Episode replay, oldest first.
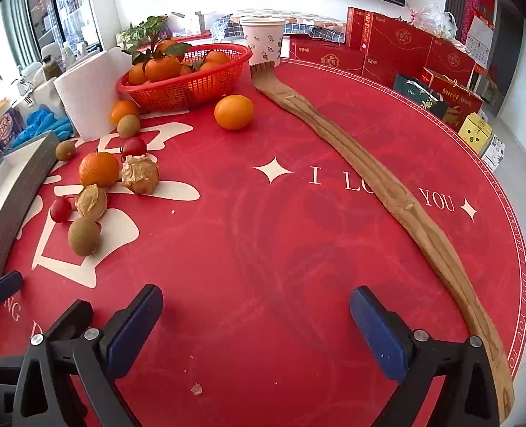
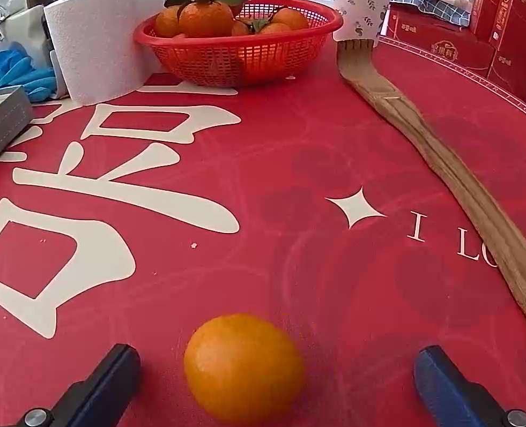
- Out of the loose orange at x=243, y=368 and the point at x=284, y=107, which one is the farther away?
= point at x=284, y=107
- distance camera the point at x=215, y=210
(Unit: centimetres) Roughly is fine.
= 16
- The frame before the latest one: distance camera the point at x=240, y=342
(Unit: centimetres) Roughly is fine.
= 10
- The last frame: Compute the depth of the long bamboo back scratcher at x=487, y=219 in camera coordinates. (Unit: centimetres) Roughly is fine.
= 14
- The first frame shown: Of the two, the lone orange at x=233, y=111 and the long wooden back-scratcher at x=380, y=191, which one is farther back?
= lone orange
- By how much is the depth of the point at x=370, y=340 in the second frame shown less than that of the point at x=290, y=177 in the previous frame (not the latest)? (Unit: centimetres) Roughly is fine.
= 5
